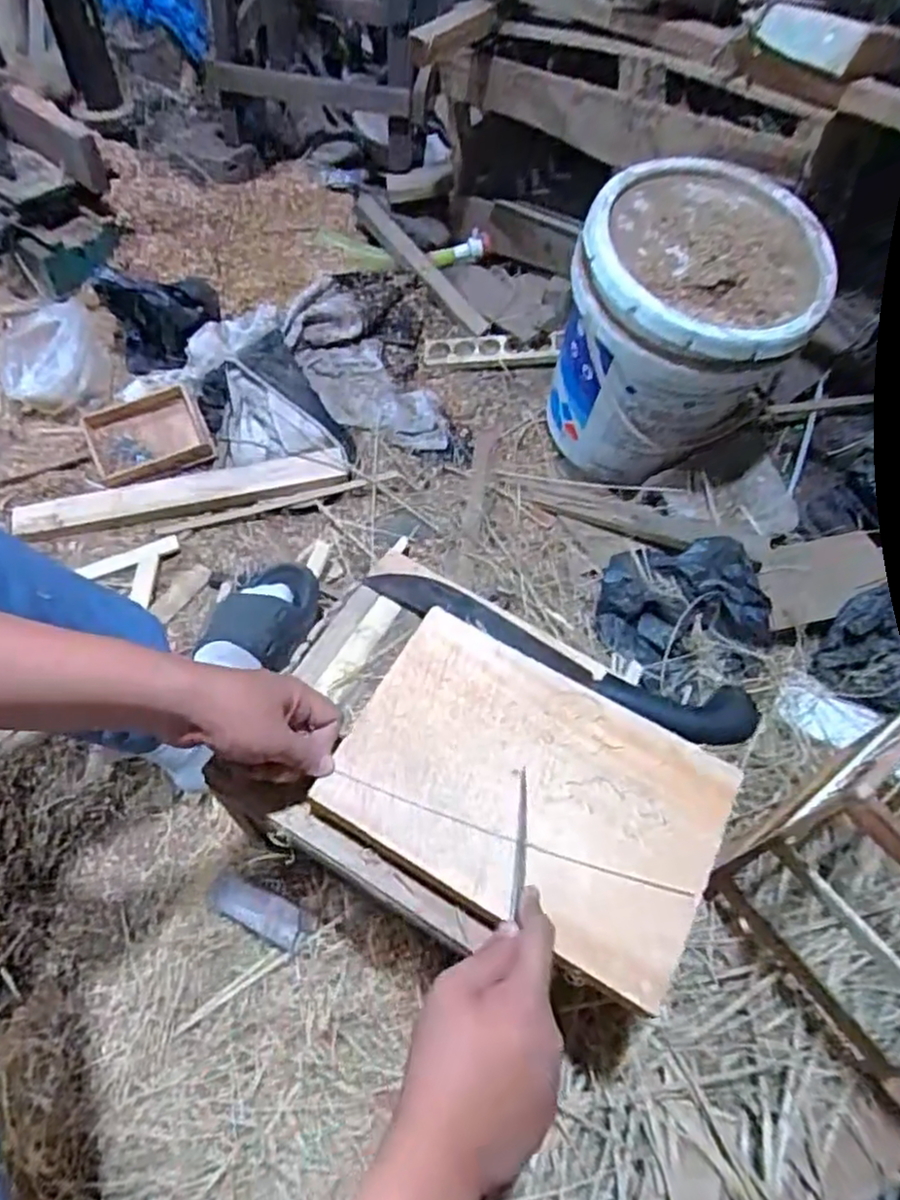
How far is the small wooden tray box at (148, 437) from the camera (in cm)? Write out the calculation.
Edges: (91, 455), (205, 420)
Actual size ≈ 17.4 cm
Apparent size = √((205 - 91)² + (455 - 420)²) = 119 px
Focal length ≈ 680 px
Distance = focal length · actual size / apparent size = 680 · 17.4 / 119 = 99.4 cm
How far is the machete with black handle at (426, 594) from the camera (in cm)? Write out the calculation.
Edges: (363, 582), (759, 725)
Actual size ≈ 37.6 cm
Apparent size = √((759 - 363)² + (725 - 582)²) = 421 px
Distance = focal length · actual size / apparent size = 680 · 37.6 / 421 = 60.7 cm
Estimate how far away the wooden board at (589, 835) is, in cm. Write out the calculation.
Edges: (365, 704), (702, 899)
Actual size ≈ 29.9 cm
Apparent size = √((702 - 365)² + (899 - 704)²) = 389 px
Distance = focal length · actual size / apparent size = 680 · 29.9 / 389 = 52.3 cm
